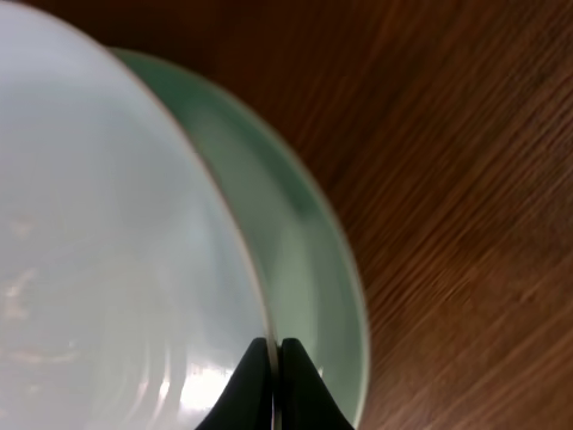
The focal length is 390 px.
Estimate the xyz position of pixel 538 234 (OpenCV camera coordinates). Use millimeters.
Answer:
(72, 6, 112)

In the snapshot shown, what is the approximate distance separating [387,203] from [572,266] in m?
0.054

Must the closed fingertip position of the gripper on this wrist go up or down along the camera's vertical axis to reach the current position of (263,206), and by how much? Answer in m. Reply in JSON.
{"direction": "up", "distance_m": 0.037}

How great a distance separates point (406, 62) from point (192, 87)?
0.068m

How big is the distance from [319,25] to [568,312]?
4.40 inches

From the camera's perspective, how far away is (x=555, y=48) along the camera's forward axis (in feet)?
0.338

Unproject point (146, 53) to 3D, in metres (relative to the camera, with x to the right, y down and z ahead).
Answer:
(-0.049, -0.056, 0.133)

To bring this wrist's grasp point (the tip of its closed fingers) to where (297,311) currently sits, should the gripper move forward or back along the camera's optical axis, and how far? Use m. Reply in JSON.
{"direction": "forward", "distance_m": 0.037}

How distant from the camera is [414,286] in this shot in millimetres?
124

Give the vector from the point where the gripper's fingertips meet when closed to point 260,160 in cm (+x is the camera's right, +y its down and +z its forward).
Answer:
(-0.6, -5.2, 3.1)

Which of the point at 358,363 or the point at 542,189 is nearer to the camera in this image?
the point at 542,189

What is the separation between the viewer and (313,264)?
0.128 m

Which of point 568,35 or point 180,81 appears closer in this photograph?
point 568,35

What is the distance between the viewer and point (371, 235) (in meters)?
0.124

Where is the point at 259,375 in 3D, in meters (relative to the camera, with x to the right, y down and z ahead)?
(-0.005, 0.030, 0.072)

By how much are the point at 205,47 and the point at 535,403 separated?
0.154 m

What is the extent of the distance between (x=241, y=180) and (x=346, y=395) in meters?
0.082

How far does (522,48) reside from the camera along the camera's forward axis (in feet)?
0.344

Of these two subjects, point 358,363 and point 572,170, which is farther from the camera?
point 358,363

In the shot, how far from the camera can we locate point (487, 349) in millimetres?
121

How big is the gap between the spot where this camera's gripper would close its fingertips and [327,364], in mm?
45

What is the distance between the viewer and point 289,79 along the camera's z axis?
0.401ft

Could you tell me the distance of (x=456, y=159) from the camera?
0.374ft

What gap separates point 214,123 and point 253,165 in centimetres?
1.9

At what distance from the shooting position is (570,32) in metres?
0.102
